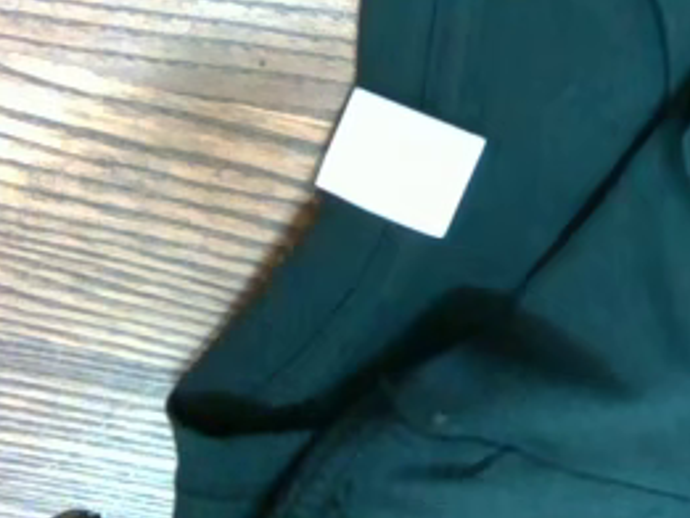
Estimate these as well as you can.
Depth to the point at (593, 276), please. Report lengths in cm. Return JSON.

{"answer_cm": 22.1}

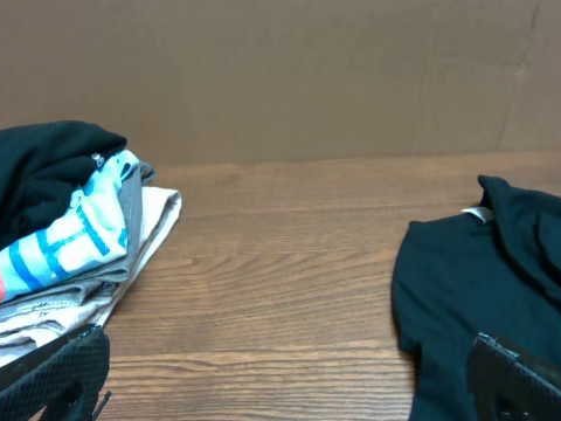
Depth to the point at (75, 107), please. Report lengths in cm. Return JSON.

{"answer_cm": 56.6}

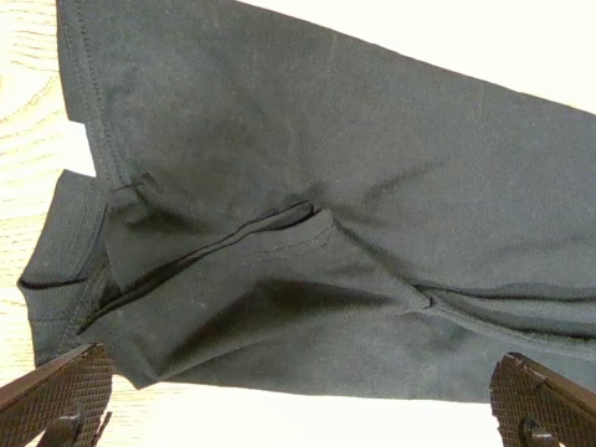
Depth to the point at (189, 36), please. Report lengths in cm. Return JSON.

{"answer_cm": 22.4}

